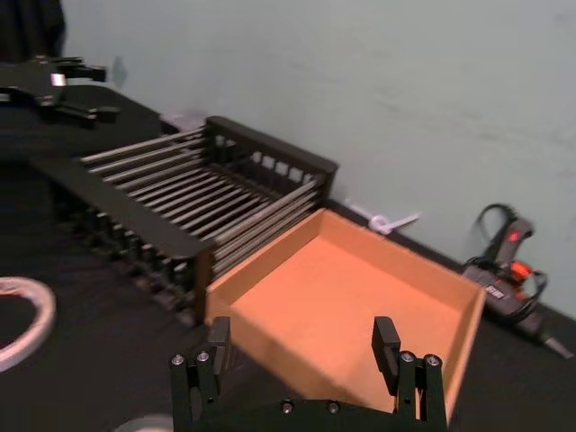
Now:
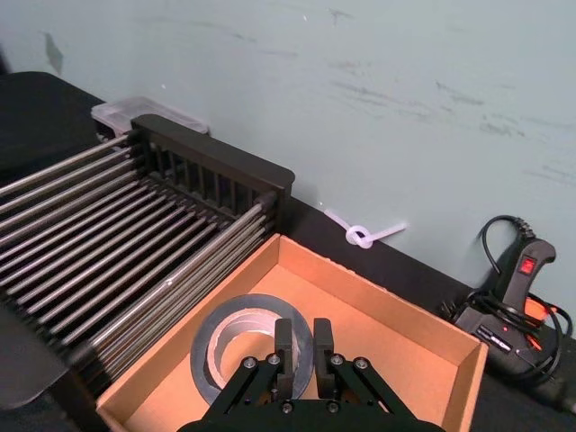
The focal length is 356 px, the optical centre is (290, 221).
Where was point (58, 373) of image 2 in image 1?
[199, 249]
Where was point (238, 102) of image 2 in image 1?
[288, 115]
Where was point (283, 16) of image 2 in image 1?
[337, 51]
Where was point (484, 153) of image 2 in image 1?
[482, 155]
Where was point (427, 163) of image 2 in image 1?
[439, 163]
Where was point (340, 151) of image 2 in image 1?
[371, 155]
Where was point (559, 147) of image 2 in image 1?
[535, 150]
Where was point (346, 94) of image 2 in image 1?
[380, 110]
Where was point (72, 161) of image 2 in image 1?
[164, 140]
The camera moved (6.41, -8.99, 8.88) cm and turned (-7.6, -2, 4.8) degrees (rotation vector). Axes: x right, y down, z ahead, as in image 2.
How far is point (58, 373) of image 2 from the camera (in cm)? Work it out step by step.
In image 1: (199, 249)
Lens distortion: small
Corrected for the turn = (199, 249) rotated by (7.6, 2, -4.8) degrees = (213, 209)
Disparity in y = 209 - 373 = -164 px
Pixels from centre = 209 - 221 = -12 px
Depth = (focal length * move down - pixels from centre * move ahead) / disparity = (356 * (-8.99) - (-12) * 8.88) / (-164) = (-3200.44 - (-106.56)) / (-164) = -3093.88 / (-164) = 18.9 cm
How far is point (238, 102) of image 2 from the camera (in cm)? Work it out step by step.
In image 1: (288, 115)
Lens distortion: small
Corrected for the turn = (288, 115) rotated by (7.6, 2, -4.8) degrees = (289, 61)
Disparity in x = 289 - 238 = 51 px
Pixels from centre = 289 - 290 = -1 px
Depth = (focal length * move right - pixels from centre * move ahead) / disparity = (356 * 6.41 - (-1) * 8.88) / 51 = (2281.96 - (-8.88)) / 51 = 2290.84 / 51 = 44.9 cm
